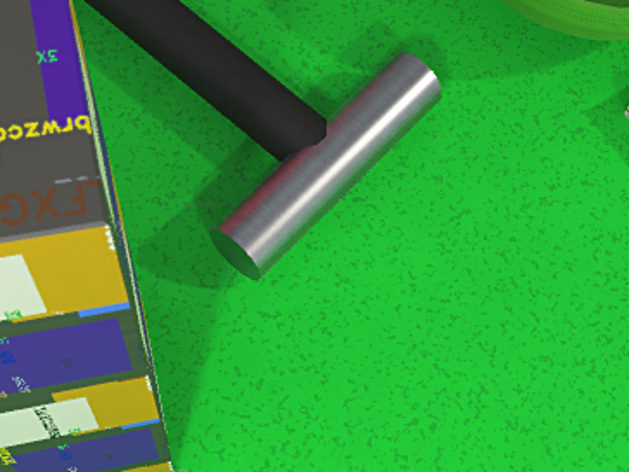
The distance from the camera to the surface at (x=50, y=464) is 38 cm.
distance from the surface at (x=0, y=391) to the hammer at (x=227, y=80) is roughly 20 cm
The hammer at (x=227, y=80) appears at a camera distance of 47 cm.
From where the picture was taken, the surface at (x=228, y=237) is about 44 cm away.
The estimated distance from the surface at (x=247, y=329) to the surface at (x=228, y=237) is 4 cm.
